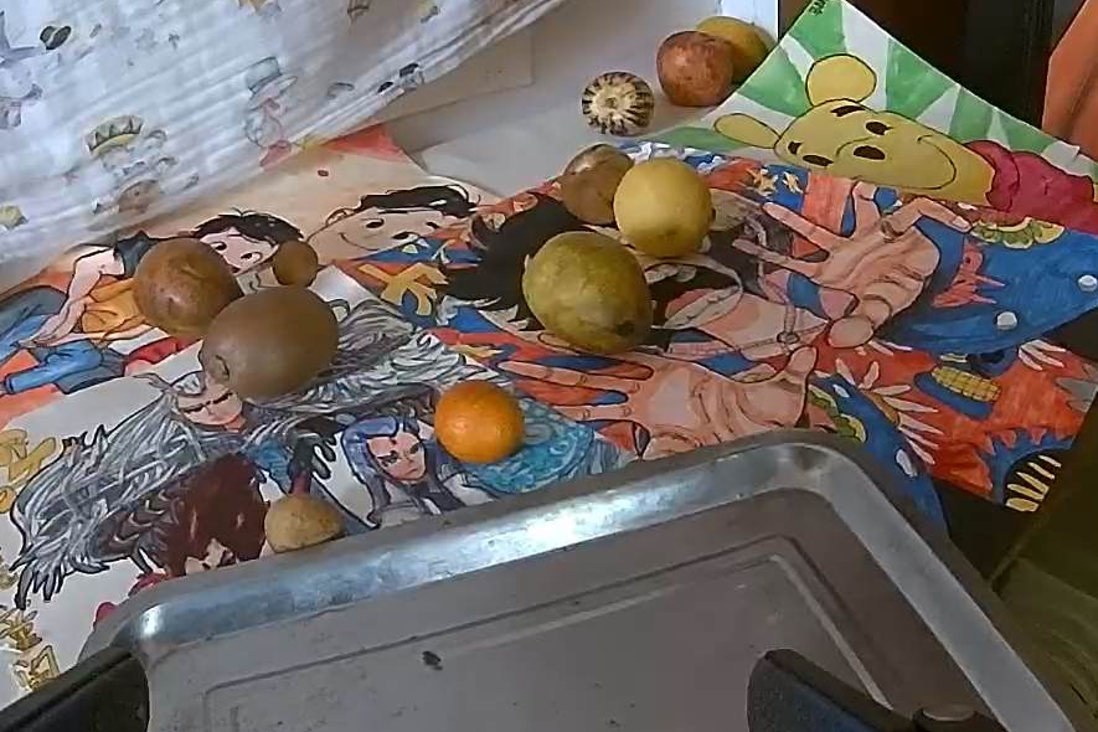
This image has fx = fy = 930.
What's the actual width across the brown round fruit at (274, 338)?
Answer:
roughly 6.4 cm
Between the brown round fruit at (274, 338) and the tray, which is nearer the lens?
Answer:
the tray
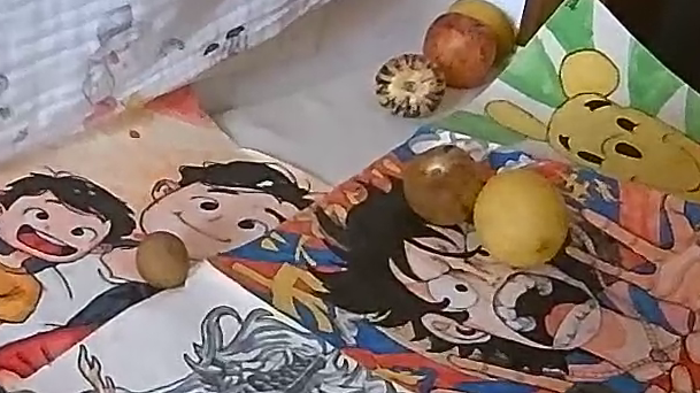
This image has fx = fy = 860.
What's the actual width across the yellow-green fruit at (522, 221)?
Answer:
roughly 5.6 cm
